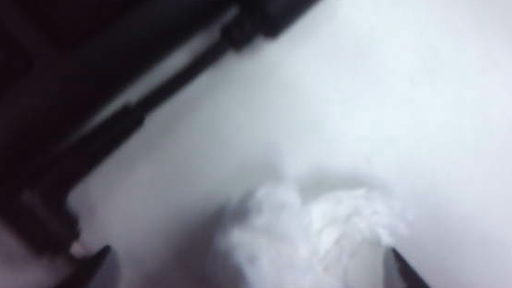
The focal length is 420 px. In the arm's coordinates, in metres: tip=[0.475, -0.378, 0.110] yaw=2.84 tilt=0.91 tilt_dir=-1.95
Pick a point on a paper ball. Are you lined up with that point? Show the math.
Paper ball: pixel (308, 244)
Spot straight below the gripper: (246, 253)
Error right in the image ≈ 0.015 m
Error up in the image ≈ 0.003 m
Image right, in the arm's axes = (cos(yaw), sin(yaw)) = (cos(2.84), sin(2.84)) = (-0.955, 0.297)
Image up, in the arm's axes = (-sin(yaw), cos(yaw)) = (-0.297, -0.955)
Move = error right × image right + error up × image up = 0.015 × (-0.955, 0.297) + 0.003 × (-0.297, -0.955) = (-0.015, 0.002) m
New position = tip + move = (0.475, -0.378) + (-0.015, 0.002) = (0.460, -0.376) m
Distance to move = √((-0.015)² + 0.002²) = 0.015 m
Lined up (within 0.02 m)? 0.015 < 0.02, so yes
